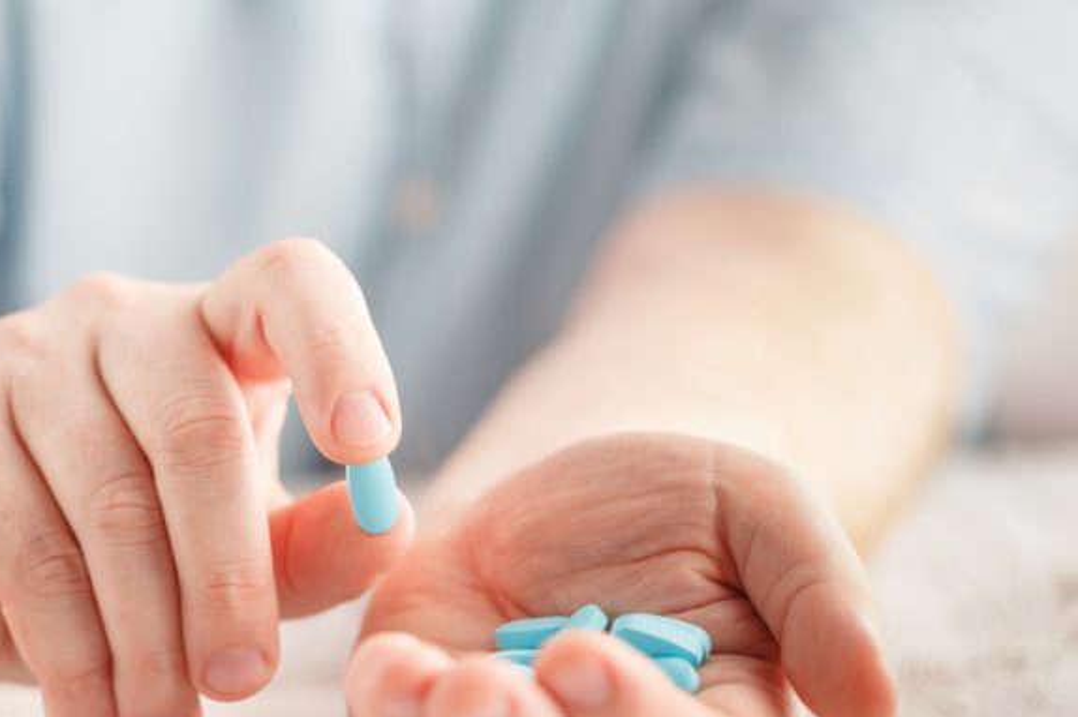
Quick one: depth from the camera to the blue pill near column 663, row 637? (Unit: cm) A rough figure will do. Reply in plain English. The blue pill near column 663, row 637 lies at roughly 44 cm from the camera.
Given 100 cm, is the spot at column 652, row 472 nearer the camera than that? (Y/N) Y.
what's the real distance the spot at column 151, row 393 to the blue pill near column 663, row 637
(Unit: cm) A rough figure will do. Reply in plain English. The real-world distance between the spot at column 151, row 393 and the blue pill near column 663, row 637 is approximately 11 cm.
